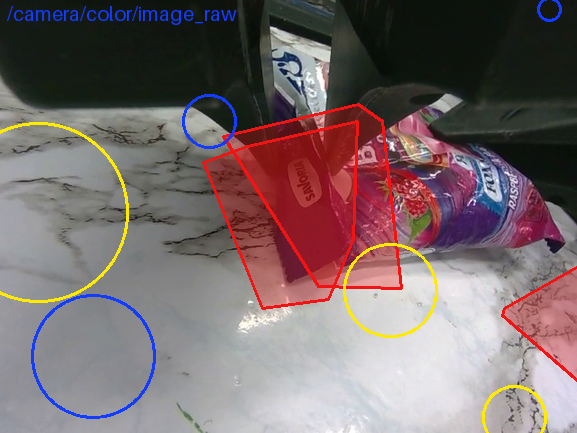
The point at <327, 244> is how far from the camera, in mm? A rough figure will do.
111 millimeters.
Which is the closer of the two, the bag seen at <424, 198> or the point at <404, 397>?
The point at <404, 397>.
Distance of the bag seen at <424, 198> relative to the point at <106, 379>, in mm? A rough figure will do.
122 millimeters.
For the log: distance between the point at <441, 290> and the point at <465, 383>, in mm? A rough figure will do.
39 millimeters.
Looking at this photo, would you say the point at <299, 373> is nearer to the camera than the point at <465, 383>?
Yes.
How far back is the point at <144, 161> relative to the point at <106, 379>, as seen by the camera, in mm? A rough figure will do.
47 millimeters.
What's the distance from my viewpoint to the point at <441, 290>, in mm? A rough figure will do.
149 millimeters.
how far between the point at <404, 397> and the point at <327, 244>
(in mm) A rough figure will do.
51 millimeters.
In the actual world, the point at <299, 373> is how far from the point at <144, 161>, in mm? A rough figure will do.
85 millimeters.
